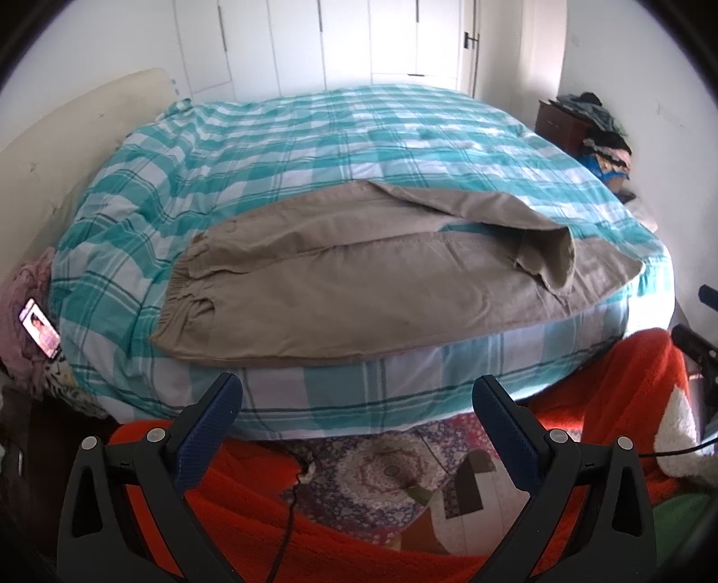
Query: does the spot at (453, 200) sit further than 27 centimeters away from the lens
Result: Yes.
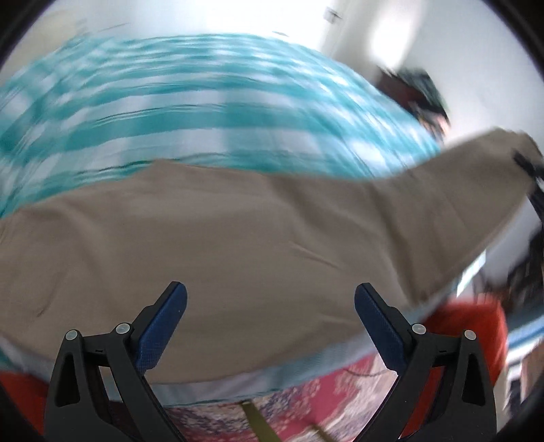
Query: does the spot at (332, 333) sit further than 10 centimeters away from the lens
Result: Yes.
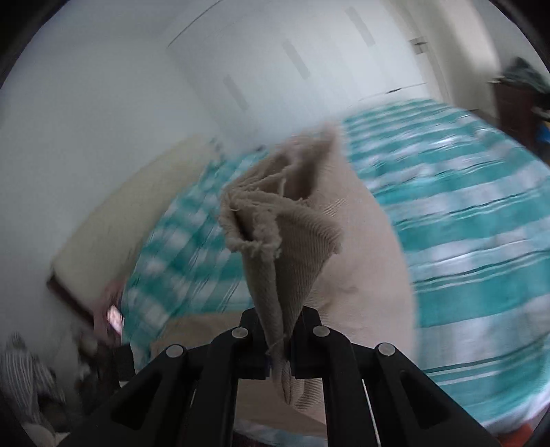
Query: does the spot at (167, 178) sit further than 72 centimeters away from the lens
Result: Yes.
